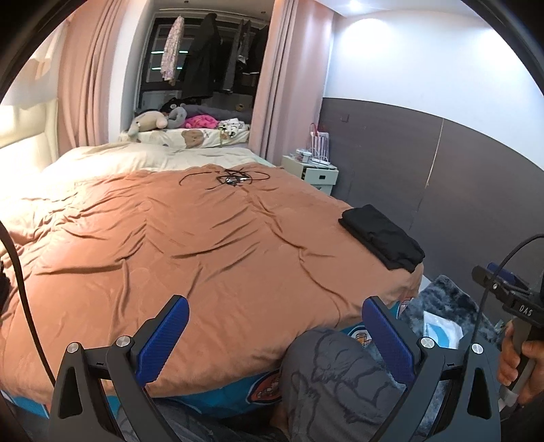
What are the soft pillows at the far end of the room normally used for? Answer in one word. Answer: Sleeping
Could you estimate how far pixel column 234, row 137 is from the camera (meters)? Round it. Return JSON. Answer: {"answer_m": 1.7}
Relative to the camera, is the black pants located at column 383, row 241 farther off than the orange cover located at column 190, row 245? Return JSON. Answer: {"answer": true}
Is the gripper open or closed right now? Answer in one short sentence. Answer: The gripper is open.
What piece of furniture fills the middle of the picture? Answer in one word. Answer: Bed
